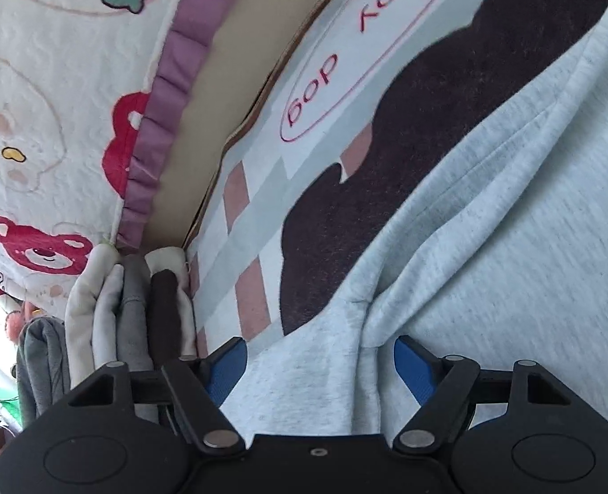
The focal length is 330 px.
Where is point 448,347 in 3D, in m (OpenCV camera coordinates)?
(0.060, 0.041, 0.123)

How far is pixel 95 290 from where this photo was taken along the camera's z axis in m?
0.42

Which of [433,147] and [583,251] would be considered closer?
[583,251]

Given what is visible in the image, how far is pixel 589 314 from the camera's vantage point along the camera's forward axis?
0.08m

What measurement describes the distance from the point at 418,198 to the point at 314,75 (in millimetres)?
179

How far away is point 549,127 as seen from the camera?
92mm

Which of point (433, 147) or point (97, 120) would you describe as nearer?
point (433, 147)

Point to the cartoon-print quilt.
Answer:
[47, 115]

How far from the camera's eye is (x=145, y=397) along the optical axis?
0.08 metres

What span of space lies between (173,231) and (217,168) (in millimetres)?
175

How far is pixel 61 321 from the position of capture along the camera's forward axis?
36.0 cm

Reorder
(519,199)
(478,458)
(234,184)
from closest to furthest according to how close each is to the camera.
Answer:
(478,458)
(519,199)
(234,184)

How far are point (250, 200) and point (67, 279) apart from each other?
0.57 m

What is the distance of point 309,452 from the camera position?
51 millimetres

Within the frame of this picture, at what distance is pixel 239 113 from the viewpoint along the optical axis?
376mm

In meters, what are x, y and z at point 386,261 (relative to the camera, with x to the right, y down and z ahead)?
(0.037, 0.006, 0.145)

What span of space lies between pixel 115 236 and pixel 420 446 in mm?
572

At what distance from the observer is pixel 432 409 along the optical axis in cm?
6.3
